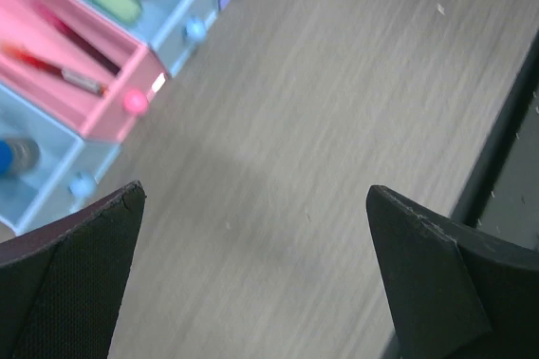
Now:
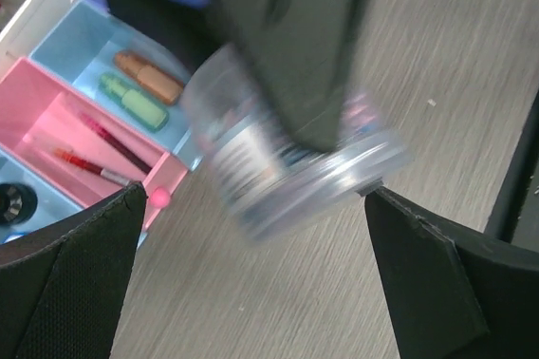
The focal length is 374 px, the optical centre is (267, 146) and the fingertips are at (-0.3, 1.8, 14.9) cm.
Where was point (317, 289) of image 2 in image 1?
[309, 204]
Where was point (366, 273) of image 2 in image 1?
[360, 189]
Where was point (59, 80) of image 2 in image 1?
out of view
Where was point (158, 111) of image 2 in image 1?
[130, 3]
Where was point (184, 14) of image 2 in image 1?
out of view
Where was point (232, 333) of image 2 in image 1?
[218, 251]
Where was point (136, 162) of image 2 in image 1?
[103, 63]
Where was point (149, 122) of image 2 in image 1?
[118, 16]
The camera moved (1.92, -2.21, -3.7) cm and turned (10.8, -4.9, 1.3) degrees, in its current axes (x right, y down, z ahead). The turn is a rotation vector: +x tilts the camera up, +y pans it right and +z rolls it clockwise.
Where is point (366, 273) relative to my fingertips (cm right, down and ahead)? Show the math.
Match in image 1: (360, 189)
Lens distortion: small
Corrected for the turn = (360, 189) rotated by (-10.8, 4.9, -1.3) degrees = (401, 262)
Shift in x = 401 - 366 = 35 px
Pixels from centre = 401 - 267 = 134 px
Depth = (focal length * move right - pixels from centre * move ahead) / shift = (374 * 1.92 - 134 * (-3.7)) / 35 = (718.08 - (-495.8)) / 35 = 1213.88 / 35 = 34.7 cm
Right of the camera: about 9.2 cm
Down from the camera: about 11.9 cm
Offset = (right, down, depth) - fingertips = (9.2, 11.9, 34.7) - (-0.3, 1.8, 14.9) = (9.5, 10.1, 19.8) cm
Between the fingers? no
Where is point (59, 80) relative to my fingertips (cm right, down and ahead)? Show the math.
Match in image 1: out of view, so can't triangulate
Estimated depth: about 32.6 cm
Right of the camera: about -18.4 cm
Down from the camera: about -5.8 cm
Offset = (right, down, depth) - fingertips = (-18.4, -5.8, 32.6) - (-0.3, 1.8, 14.9) = (-18.1, -7.6, 17.7) cm
Between the fingers? no
